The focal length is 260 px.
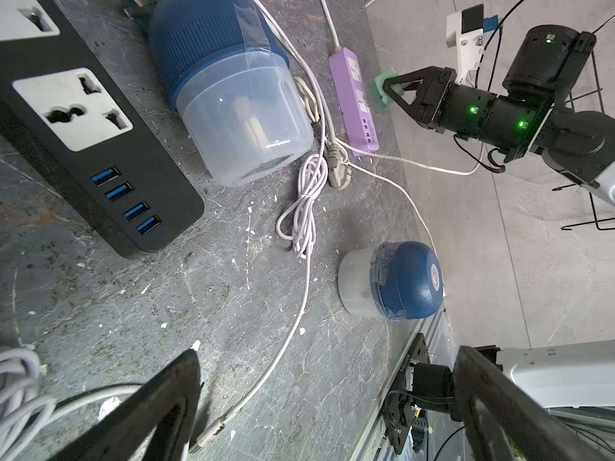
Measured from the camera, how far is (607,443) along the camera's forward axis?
496 mm

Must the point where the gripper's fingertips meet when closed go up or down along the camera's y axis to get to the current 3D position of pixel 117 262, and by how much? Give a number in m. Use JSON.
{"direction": "up", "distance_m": 0.029}

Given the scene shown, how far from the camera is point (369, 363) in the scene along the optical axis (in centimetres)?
36.4

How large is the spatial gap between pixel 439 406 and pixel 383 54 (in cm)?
73.1

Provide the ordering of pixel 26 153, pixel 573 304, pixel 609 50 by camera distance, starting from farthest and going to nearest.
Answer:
pixel 573 304 > pixel 609 50 > pixel 26 153

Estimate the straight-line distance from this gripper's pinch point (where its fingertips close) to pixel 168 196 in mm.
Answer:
135

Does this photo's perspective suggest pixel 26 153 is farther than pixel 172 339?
No

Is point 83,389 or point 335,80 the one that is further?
point 335,80

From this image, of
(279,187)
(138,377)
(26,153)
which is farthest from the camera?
(279,187)

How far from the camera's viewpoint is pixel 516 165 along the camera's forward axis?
53.0 centimetres

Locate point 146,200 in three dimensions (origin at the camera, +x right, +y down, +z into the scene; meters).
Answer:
(-0.093, -0.017, 0.158)

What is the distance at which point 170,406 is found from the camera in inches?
3.27

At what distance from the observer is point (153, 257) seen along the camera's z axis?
7.23 inches

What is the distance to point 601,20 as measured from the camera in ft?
1.337

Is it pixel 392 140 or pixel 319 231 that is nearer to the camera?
pixel 319 231

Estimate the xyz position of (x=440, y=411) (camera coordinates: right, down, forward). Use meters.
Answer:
(0.205, 0.259, 0.390)

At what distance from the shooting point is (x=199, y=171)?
0.217m

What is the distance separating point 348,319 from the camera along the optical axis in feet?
1.117

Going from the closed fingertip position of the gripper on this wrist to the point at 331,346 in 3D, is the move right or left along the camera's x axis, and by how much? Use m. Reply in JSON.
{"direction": "right", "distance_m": 0.021}

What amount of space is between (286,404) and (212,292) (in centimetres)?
12.4

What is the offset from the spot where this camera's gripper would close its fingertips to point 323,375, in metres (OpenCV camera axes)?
(0.011, 0.103, 0.193)

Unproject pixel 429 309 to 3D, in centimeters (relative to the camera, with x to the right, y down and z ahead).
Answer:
(13.6, 8.2, 27.8)

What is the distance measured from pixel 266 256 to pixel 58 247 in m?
0.142

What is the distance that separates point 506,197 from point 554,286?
211 millimetres

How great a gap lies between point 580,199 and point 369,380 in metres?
0.544

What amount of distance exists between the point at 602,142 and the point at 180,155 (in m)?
0.405

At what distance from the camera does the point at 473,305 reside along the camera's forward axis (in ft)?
2.116
